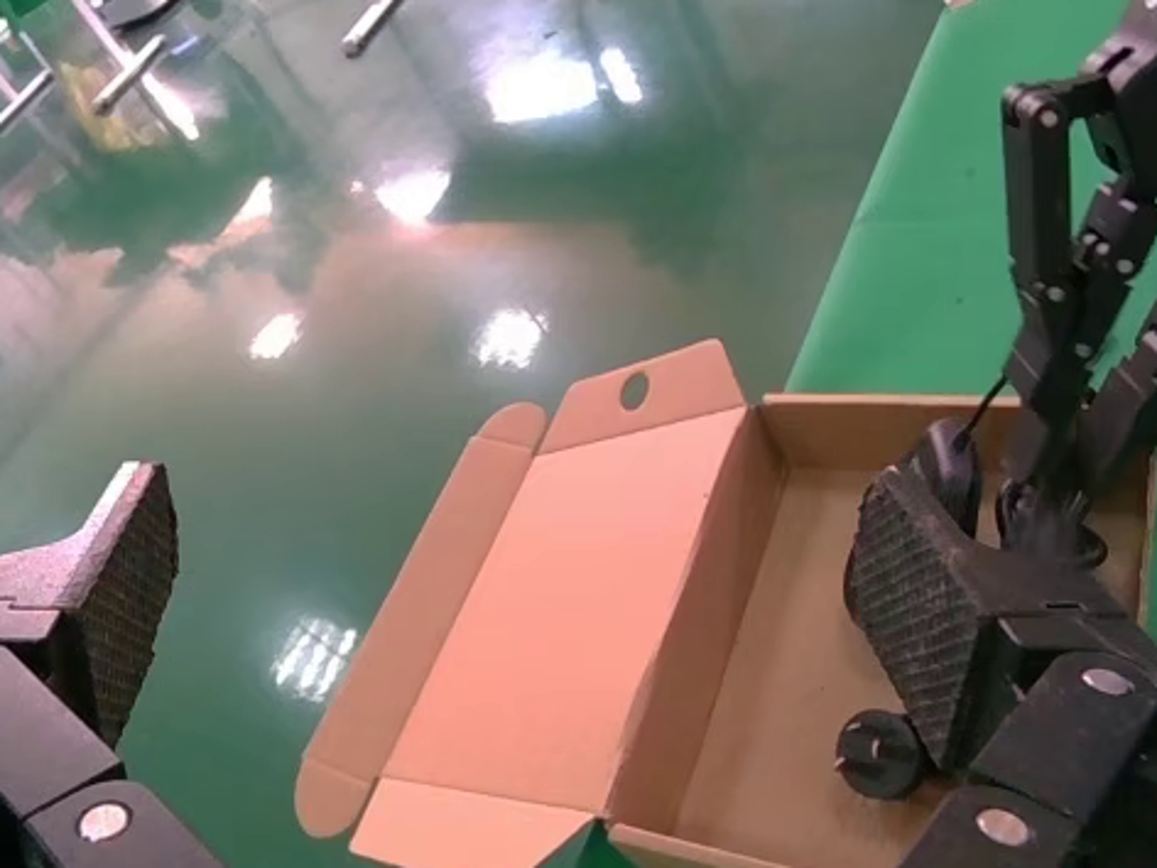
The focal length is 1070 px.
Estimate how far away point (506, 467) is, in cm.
67.7
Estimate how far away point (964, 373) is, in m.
0.562
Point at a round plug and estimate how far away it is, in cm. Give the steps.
Location: (876, 744)
Endpoints: (858, 714), (902, 801)
Size in the image = √((902 − 858)² + (801 − 714)²) = 97 px
Actual size ≈ 3.7 cm
Distance from the camera = focal length × actual size / size in the image = 1070 × 3.7 / 97 = 40.8 cm
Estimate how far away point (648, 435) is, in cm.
59.2
